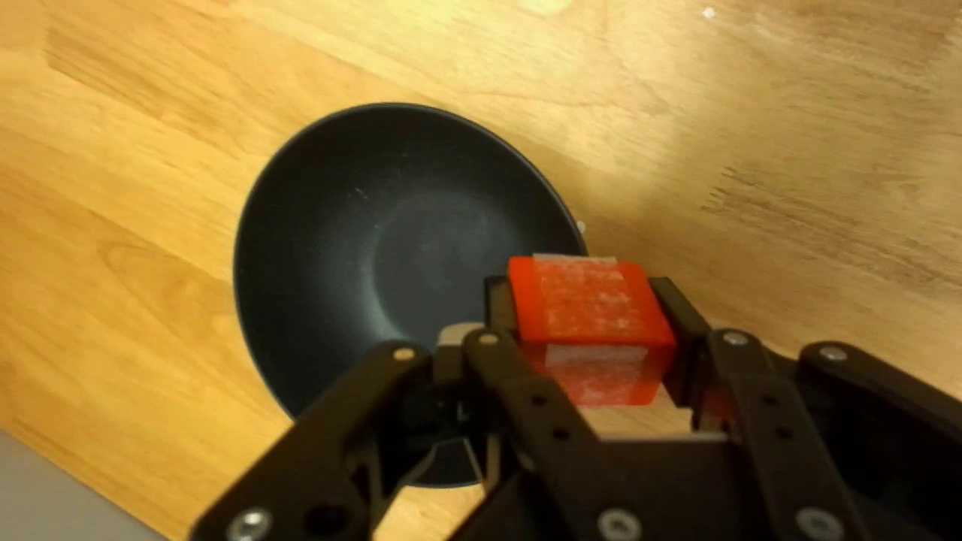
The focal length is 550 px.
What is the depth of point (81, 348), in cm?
40.8
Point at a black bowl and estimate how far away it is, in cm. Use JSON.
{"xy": [316, 226], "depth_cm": 28.9}
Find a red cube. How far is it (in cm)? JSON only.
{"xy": [579, 300], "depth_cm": 15.1}
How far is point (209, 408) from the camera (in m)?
0.381
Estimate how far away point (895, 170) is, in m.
0.229
